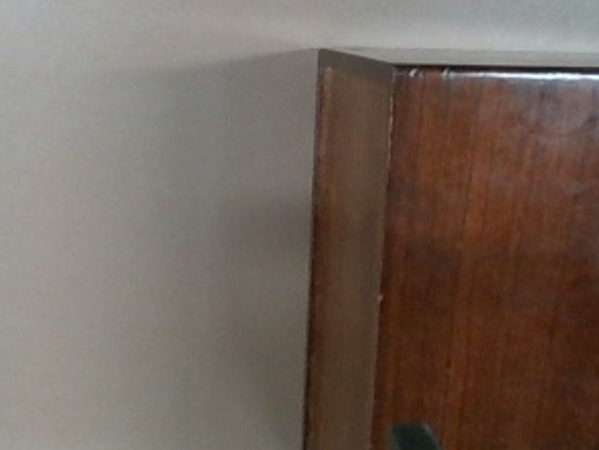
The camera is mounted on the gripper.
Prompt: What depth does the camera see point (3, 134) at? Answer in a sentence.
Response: Along the camera's viewing axis, point (3, 134) is 21.9 inches out.

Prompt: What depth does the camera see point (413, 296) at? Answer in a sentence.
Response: Along the camera's viewing axis, point (413, 296) is 15.8 inches out.

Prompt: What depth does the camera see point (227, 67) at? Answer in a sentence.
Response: Along the camera's viewing axis, point (227, 67) is 22.4 inches out.

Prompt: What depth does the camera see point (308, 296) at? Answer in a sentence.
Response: Along the camera's viewing axis, point (308, 296) is 24.1 inches out.

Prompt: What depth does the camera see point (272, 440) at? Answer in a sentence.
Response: Along the camera's viewing axis, point (272, 440) is 25.5 inches out.

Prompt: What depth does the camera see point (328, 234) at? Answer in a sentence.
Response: Along the camera's viewing axis, point (328, 234) is 21.1 inches out.

